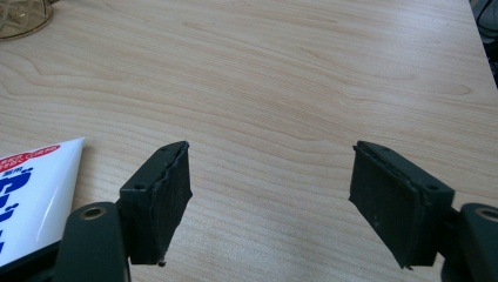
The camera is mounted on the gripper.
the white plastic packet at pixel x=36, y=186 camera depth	12.5 cm.
